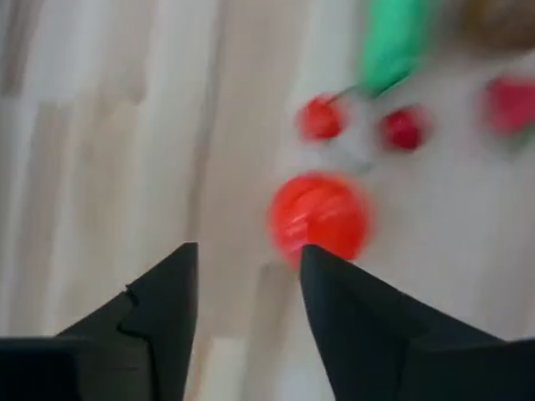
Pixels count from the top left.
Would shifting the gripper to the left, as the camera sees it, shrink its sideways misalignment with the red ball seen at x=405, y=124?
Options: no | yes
no
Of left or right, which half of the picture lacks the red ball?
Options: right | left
left
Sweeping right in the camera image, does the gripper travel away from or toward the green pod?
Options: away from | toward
toward
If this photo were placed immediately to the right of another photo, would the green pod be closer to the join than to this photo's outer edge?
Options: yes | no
no
